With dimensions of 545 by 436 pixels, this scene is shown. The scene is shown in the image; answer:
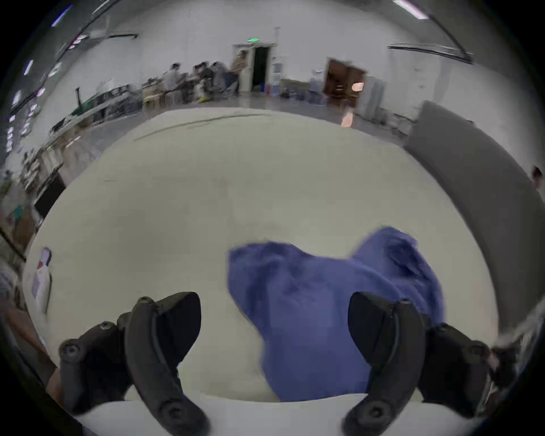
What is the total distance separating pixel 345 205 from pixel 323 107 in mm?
6153

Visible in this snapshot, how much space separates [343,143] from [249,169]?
52.6 cm

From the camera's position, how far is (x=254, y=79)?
5.040 m

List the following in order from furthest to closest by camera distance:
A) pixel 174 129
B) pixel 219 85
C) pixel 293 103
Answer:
pixel 293 103 > pixel 219 85 > pixel 174 129

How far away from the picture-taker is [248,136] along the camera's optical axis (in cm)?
55.7

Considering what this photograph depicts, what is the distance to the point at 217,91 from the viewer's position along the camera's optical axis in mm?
3251

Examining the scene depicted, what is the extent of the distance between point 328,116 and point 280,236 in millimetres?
4562

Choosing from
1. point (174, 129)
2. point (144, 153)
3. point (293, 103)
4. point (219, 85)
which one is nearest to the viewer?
point (144, 153)

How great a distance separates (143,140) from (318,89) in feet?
20.942

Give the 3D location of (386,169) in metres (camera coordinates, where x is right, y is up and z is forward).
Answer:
(0.499, 0.217, 0.574)

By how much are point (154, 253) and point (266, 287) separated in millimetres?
197

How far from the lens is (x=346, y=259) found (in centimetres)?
26.2

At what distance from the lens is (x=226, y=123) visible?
0.653 metres

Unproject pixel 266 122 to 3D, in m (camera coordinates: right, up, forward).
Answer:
(-0.033, 0.474, 0.709)

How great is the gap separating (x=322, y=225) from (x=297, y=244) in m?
0.074

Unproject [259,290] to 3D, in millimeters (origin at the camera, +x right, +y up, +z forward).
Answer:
(-18, -99, 208)

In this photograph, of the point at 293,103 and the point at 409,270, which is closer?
the point at 409,270

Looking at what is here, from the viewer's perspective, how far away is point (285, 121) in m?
0.769

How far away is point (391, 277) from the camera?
0.803ft

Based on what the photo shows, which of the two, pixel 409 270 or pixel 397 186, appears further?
pixel 397 186

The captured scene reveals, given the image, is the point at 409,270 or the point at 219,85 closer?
the point at 409,270

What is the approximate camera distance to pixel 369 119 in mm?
4700

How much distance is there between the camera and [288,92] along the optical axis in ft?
15.200
